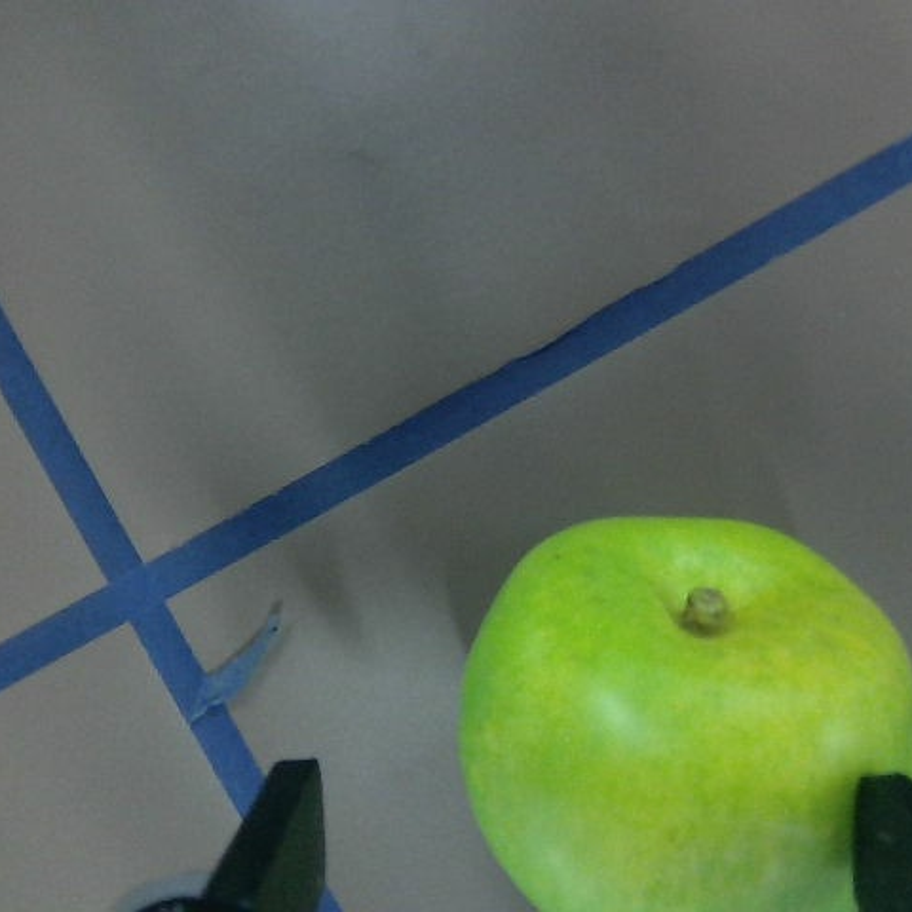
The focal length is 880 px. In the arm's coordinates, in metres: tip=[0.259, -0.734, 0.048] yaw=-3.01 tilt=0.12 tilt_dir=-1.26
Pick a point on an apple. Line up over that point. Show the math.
Apple: at (694, 711)
Where the gripper would land: (584, 775)
Offset right in the picture: about 0.017 m
Offset up in the picture: about 0.016 m
Picture right, in the arm's axes = (cos(yaw), sin(yaw)) = (cos(-3.01), sin(-3.01)) = (-0.991, -0.131)
Picture up, in the arm's axes = (-sin(yaw), cos(yaw)) = (0.131, -0.991)
Move = offset right * picture right + offset up * picture up = 0.017 * (-0.991, -0.131) + 0.016 * (0.131, -0.991) = (-0.015, -0.018) m
New position = tip + move = (0.259, -0.734) + (-0.015, -0.018) = (0.244, -0.752) m
Length of the move = sqrt((-0.015)^2 + (-0.018)^2) = 0.023 m
Lined up before the move (within 0.02 m)? 0.023 >= 0.02, so no
